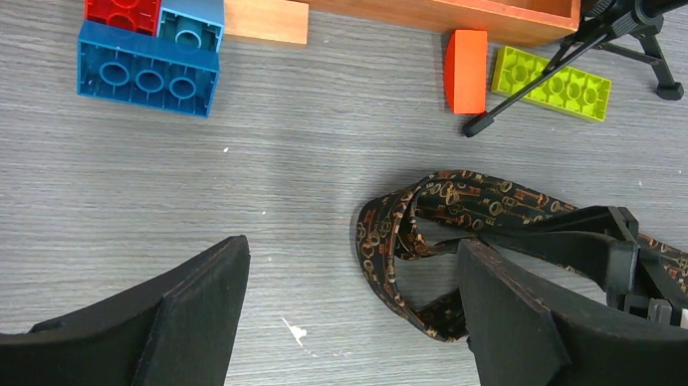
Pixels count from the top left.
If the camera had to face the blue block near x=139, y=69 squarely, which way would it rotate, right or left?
left
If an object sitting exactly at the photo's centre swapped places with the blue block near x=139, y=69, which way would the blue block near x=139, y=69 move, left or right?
right
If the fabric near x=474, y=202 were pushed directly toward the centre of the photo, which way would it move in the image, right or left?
left
